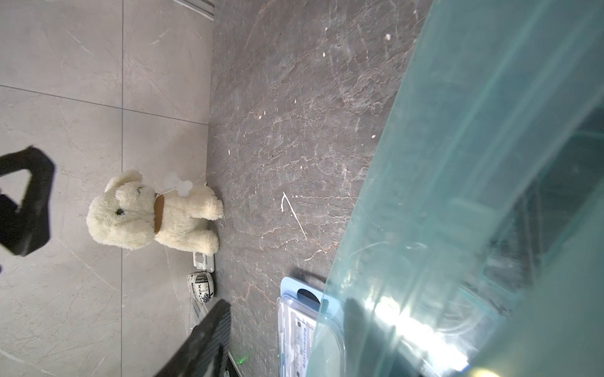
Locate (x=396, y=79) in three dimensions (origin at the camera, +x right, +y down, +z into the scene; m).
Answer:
(0.085, -0.082, 0.169)

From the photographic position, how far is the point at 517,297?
0.112m

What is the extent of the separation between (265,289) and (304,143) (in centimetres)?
21.1

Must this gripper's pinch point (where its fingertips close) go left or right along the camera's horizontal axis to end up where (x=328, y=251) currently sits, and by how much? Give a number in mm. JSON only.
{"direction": "right", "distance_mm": 39}

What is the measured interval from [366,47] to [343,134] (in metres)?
0.073

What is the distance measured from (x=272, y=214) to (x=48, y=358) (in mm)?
648

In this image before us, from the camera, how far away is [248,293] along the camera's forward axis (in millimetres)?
362

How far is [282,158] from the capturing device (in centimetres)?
28.8

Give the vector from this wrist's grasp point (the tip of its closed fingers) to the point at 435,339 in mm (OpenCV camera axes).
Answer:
(96, 44, 46)

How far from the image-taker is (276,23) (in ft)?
0.979

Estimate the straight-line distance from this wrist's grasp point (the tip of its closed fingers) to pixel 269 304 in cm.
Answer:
24.8

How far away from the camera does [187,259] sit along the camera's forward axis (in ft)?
2.088

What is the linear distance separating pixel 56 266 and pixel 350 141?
2.189ft

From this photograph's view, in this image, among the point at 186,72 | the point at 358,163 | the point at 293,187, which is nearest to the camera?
the point at 358,163

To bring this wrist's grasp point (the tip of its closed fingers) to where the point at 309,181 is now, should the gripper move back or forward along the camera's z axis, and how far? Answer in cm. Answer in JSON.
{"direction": "forward", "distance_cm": 15.2}

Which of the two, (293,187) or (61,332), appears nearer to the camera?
(293,187)

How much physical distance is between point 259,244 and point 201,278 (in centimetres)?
23.2

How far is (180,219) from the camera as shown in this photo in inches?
16.49

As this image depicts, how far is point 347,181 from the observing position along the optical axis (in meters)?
0.206

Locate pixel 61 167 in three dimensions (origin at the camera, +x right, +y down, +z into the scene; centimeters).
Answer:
(-48.2, -4.2, 44.3)

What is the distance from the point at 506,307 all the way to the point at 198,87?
67.0 centimetres

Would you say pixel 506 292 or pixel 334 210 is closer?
pixel 506 292

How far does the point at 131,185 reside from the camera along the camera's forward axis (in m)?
0.379

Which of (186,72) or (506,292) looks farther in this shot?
(186,72)

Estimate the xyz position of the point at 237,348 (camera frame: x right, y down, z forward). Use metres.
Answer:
(-0.101, 0.281, 0.398)

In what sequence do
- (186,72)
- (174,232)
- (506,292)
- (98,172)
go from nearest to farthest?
(506,292)
(174,232)
(98,172)
(186,72)

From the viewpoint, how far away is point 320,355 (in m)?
0.205
